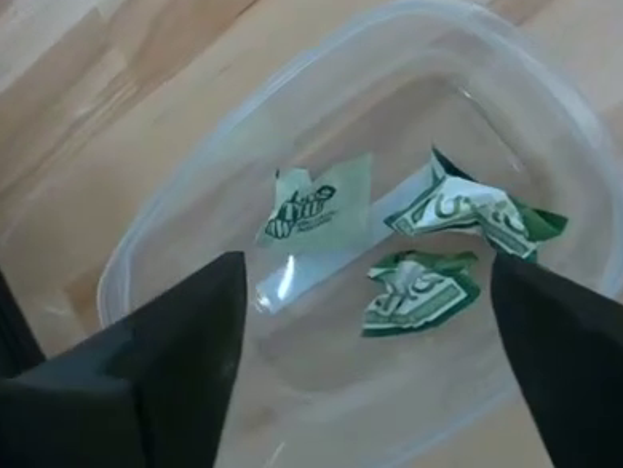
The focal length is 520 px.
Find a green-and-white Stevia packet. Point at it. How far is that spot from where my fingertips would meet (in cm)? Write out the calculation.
Where the fingertips would meet: pixel (372, 276), depth ≈ 11.0 cm
Green-and-white Stevia packet: pixel (317, 221), depth ≈ 18.4 cm
Forward = object depth - fingertip depth = 18.4 - 11.0 = 7.4 cm
Right of the fingertips ≈ -1.3 cm
Down from the fingertips ≈ -0.7 cm
Straight-line distance = √(forward² + right² + down²) = √(7.4² + (-1.3)² + (-0.7)²) = 7.5 cm
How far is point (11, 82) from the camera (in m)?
0.258
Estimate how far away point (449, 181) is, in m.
0.168
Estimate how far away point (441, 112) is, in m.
0.174
